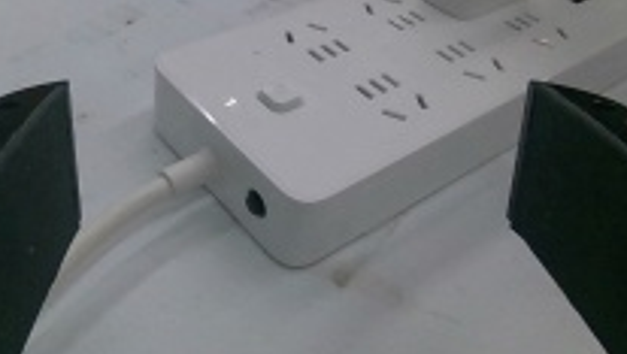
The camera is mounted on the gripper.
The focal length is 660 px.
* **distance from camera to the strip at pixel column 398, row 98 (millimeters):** 227
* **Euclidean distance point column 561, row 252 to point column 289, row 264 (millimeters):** 113
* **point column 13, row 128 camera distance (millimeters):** 83
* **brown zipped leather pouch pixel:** no brown zipped leather pouch visible
